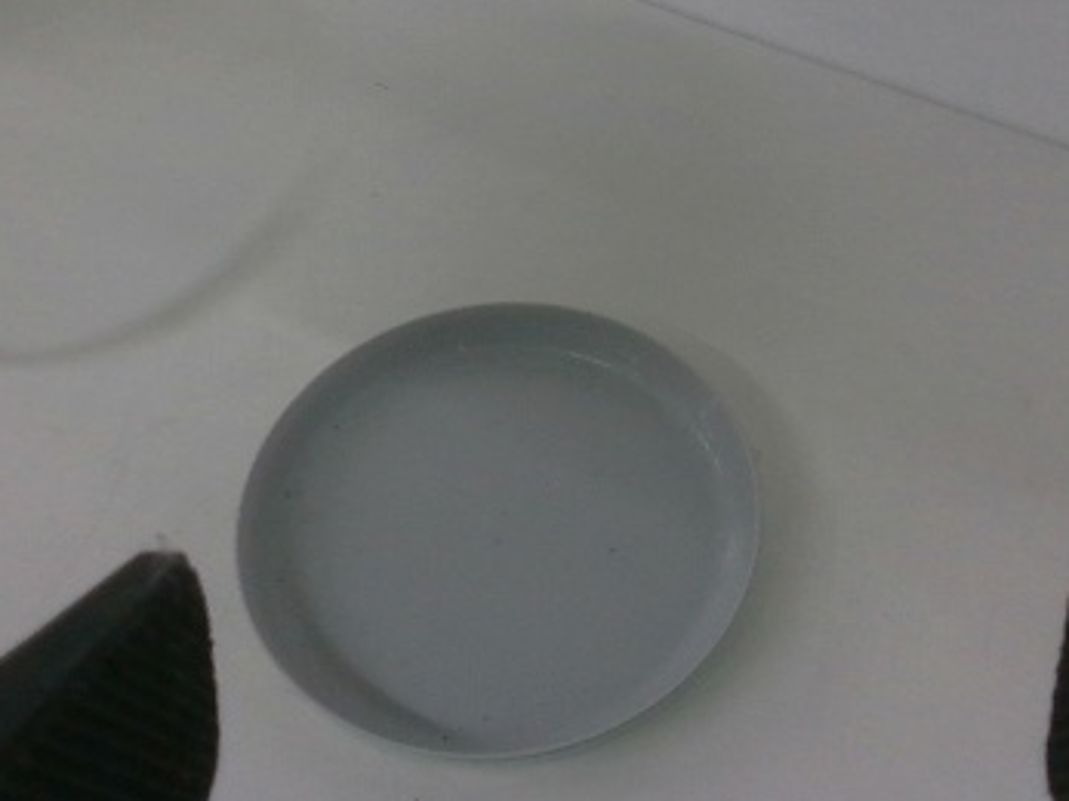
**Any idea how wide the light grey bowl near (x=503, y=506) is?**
18.7 centimetres.

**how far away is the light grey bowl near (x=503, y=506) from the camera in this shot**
51.9 centimetres.

